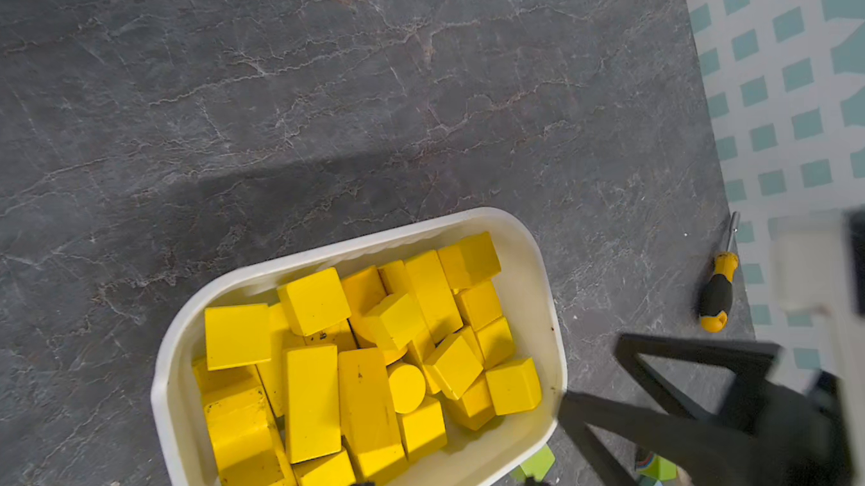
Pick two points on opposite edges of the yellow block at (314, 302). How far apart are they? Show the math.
True size ≈ 3.4 cm
Edge pixels: (286, 313), (344, 292)
Size in the image = sqrt((344 - 286)^2 + (313 - 292)^2) = 62 px
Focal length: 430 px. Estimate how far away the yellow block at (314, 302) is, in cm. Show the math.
Depth = focal length * true size / size in the image = 430 * 3.4 / 62 = 23.6 cm
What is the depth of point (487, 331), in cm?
32.4
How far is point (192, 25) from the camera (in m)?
0.27
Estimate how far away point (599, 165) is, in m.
0.46
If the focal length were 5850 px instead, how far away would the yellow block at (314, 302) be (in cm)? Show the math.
Depth = focal length * true size / size in the image = 5850 * 3.4 / 62 = 320.8 cm
